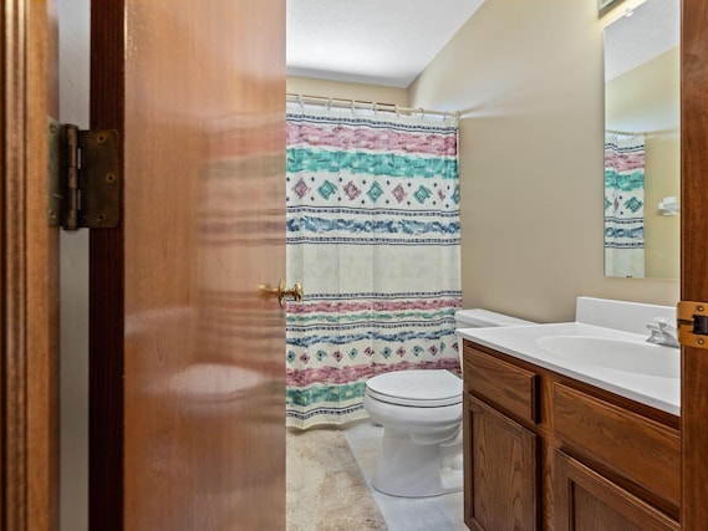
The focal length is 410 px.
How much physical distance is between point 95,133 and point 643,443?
1.04m

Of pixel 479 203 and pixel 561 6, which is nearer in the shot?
pixel 561 6

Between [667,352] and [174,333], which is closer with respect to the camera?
[174,333]

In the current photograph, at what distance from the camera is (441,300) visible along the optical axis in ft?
8.64

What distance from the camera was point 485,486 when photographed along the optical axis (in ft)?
4.51

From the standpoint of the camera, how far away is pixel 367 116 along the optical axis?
8.26 ft

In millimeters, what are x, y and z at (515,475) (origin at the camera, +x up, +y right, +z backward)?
(-609, 468, -1213)

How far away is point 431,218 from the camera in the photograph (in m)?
2.62

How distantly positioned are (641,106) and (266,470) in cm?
157

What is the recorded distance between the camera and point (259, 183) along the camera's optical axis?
32.2 inches

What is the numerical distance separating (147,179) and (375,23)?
97.9 inches

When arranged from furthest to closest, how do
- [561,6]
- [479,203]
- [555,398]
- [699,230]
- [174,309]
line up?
[479,203] → [561,6] → [555,398] → [699,230] → [174,309]

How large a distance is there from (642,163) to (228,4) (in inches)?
54.4

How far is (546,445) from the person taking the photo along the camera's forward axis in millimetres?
1101

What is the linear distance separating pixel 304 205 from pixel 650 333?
5.65 ft

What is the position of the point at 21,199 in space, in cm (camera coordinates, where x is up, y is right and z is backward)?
(5, -25, -31)

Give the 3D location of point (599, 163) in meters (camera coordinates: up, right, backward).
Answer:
(0.38, 0.91, -1.57)

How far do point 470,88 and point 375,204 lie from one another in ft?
2.87

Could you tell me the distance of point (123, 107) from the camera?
389mm

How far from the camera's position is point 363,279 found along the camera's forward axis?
2.52 m

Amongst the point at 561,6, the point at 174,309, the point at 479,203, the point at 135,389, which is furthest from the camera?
the point at 479,203

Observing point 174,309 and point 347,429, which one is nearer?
point 174,309

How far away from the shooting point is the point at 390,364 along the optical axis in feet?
8.48
